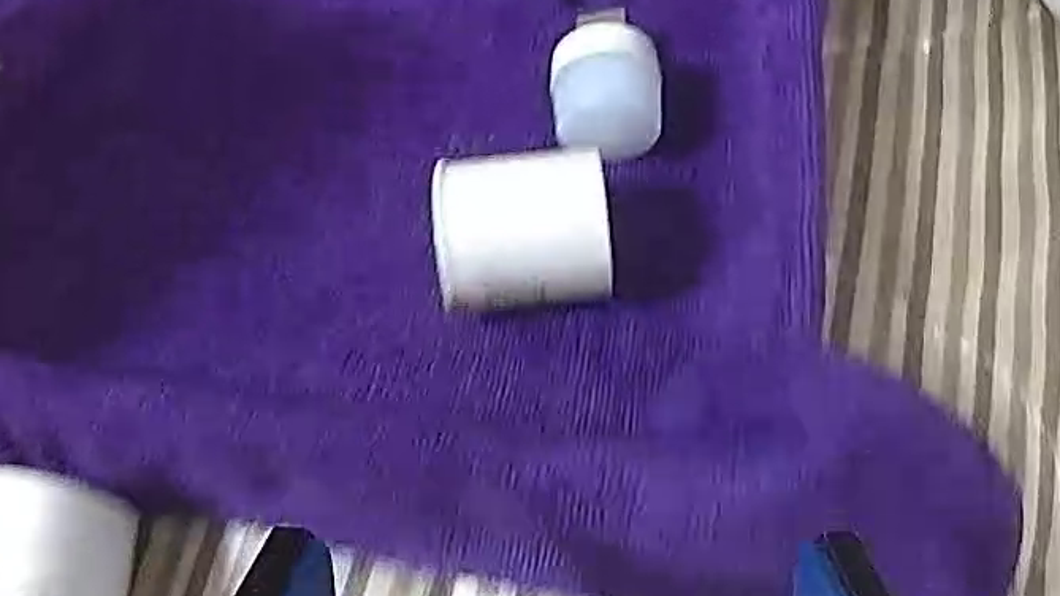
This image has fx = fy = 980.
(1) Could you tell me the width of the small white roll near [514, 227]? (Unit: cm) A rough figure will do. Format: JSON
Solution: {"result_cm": 3}
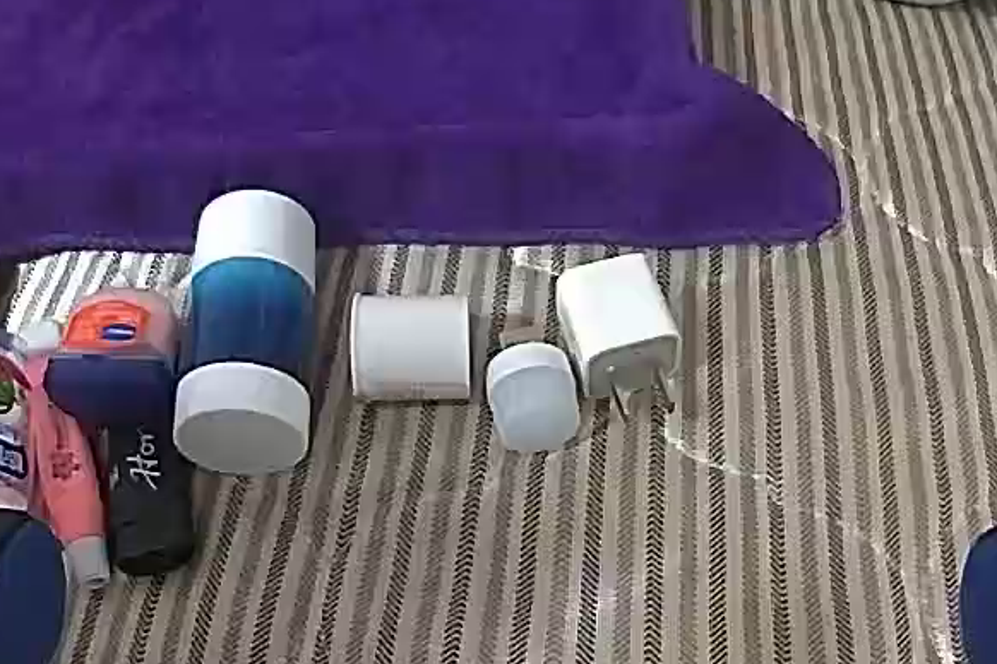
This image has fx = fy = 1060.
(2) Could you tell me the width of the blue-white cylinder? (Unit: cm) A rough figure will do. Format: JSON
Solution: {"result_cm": 3}
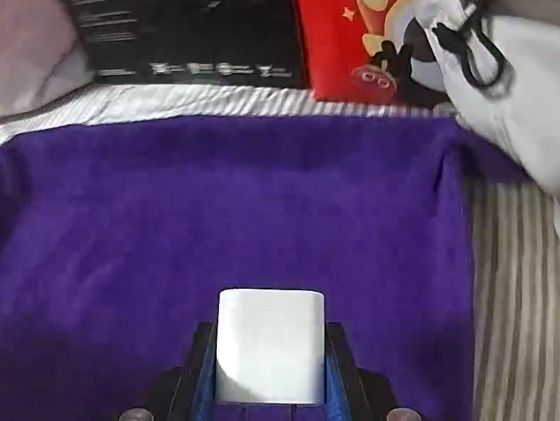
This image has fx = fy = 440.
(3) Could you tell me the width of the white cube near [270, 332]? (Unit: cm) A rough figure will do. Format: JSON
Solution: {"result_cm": 3}
